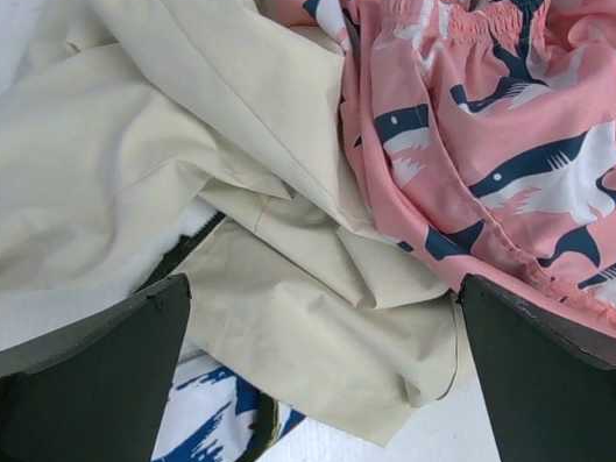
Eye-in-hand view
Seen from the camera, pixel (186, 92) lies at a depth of two hundred sixty-one millimetres.
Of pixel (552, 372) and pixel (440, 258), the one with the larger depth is pixel (440, 258).
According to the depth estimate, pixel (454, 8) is two hundred sixty-six millimetres from the camera.
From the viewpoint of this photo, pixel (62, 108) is two hundred seventy-one millimetres away.
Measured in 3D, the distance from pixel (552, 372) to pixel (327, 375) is two hundred sixty-eight millimetres.
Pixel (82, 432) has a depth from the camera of eighty-eight millimetres.
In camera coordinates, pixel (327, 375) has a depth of three hundred forty millimetres.
